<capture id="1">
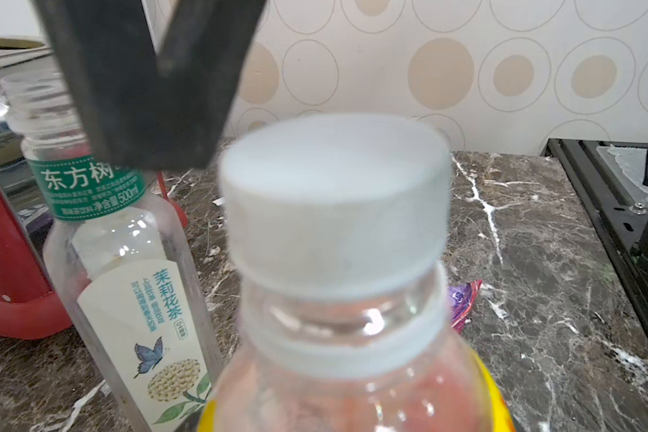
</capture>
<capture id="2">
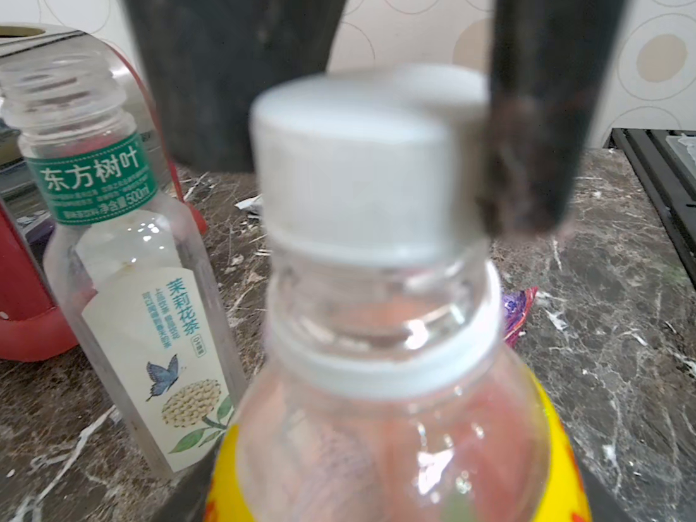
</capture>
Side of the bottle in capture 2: left.
